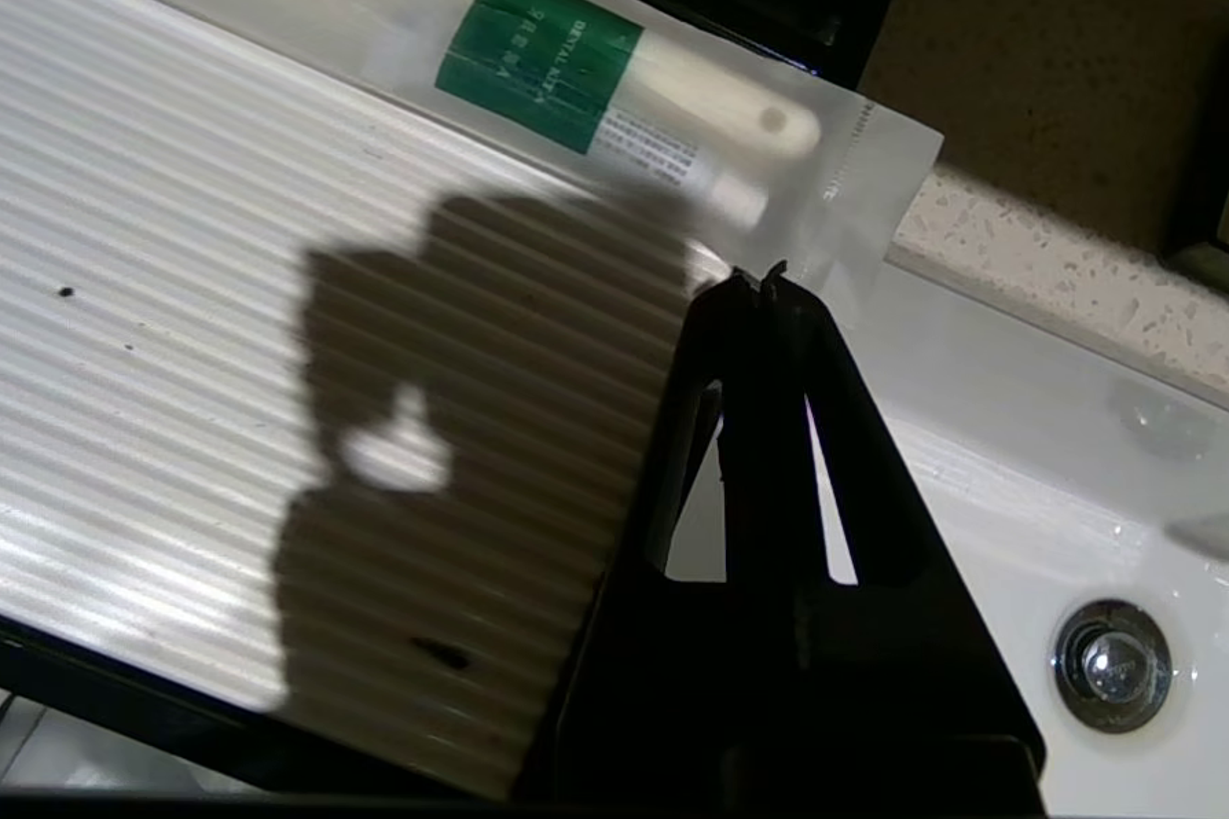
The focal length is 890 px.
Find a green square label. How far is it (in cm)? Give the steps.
Pixel: (543, 47)
Edges: (462, 21), (614, 91)
Size in pixels = sqrt((614 - 462)^2 + (91 - 21)^2) = 167 px
True size: about 3.0 cm
Depth = focal length * true size / size in pixels = 890 * 3.0 / 167 = 16.0 cm
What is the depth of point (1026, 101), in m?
0.259
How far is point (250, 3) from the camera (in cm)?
16.5
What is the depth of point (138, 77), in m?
0.164
